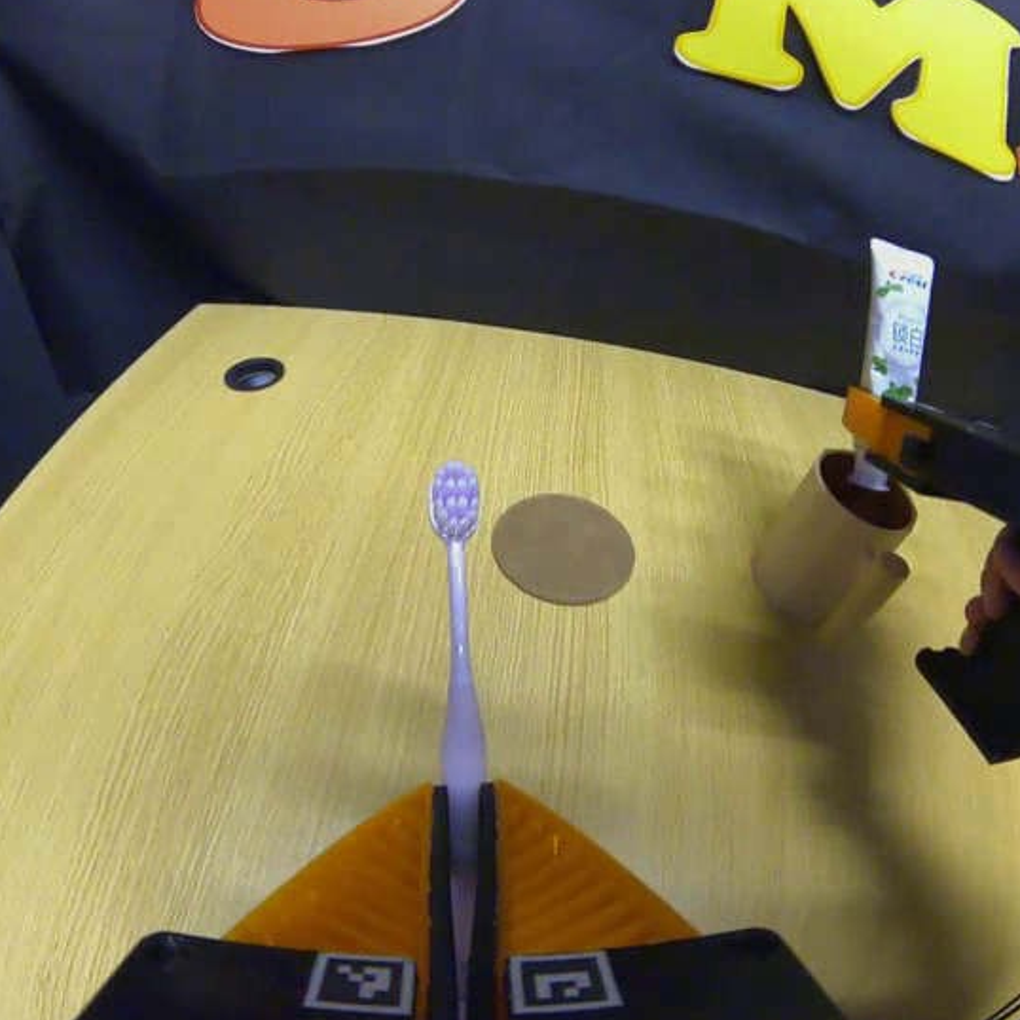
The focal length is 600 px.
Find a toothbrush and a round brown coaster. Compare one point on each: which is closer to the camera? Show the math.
Toothbrush: pixel (455, 482), depth ≈ 17.5 cm
Round brown coaster: pixel (565, 552), depth ≈ 36.6 cm
Compare the depths: 17.5 < 36.6
Closer to the camera: toothbrush
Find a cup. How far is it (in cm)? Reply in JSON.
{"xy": [827, 567], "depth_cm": 31.2}
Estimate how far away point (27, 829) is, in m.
0.197
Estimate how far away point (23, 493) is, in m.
0.340
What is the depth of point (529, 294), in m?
0.579
